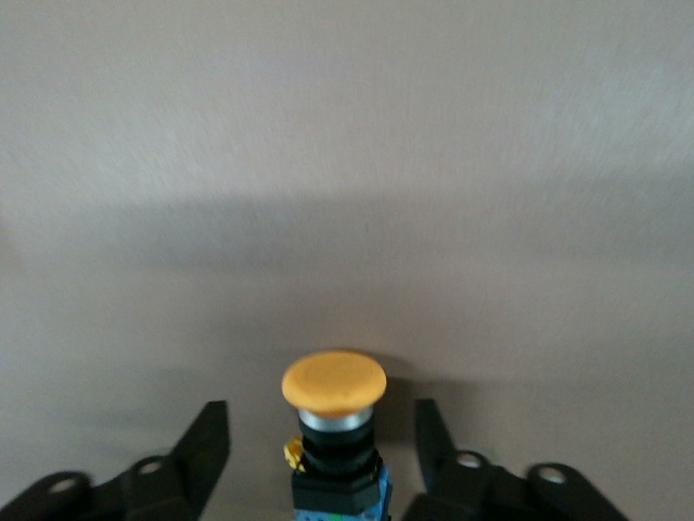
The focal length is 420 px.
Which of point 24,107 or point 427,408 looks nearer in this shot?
point 427,408

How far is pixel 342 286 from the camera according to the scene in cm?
17.0

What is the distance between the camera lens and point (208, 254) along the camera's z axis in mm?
181

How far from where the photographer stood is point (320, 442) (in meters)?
0.148

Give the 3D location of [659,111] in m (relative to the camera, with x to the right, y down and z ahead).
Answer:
(0.101, -0.049, 0.135)

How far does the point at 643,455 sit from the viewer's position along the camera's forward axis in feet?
0.510

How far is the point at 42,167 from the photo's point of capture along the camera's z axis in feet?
0.633

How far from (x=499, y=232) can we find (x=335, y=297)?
0.223 feet

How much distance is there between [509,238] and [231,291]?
0.115m

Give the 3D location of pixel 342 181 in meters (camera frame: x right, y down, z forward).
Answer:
(-0.003, -0.031, 0.163)

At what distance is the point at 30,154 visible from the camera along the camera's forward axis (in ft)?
0.634

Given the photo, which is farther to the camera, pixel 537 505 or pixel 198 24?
pixel 198 24

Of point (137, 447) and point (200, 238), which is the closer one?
point (200, 238)

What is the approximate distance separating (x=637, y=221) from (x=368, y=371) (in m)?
0.108

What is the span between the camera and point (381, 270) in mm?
165

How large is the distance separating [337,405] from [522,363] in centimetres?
7.2

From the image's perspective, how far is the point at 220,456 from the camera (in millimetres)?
144

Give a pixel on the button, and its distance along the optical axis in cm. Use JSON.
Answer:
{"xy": [333, 383], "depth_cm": 15.2}
